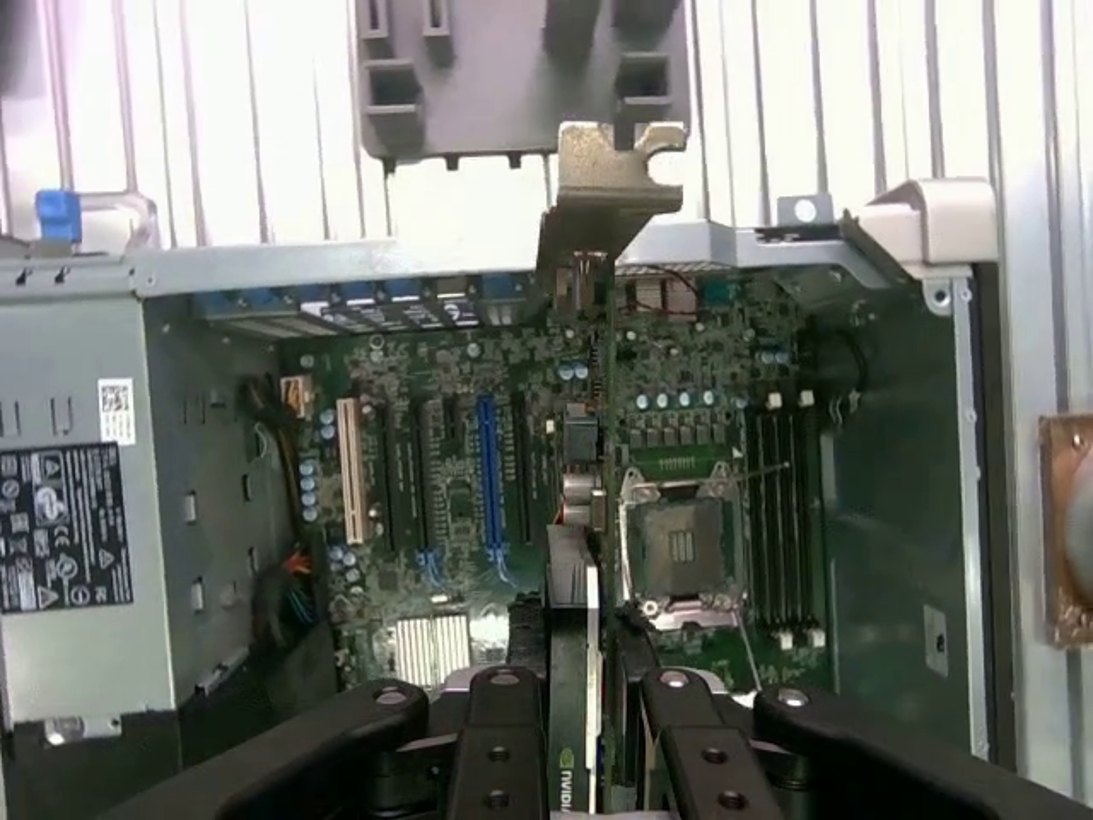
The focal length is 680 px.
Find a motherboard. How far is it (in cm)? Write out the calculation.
Position in the image: (441, 443)
Edge pixels: (303, 519), (817, 472)
Apparent span = √((817 − 303)² + (519 − 472)²) = 516 px
Physical span ≈ 31.6 cm
Distance from the camera = focal length × physical span / apparent span = 680 × 31.6 / 516 = 41.6 cm
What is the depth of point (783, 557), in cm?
41.9
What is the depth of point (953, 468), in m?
0.279
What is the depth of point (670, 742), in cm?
8.6
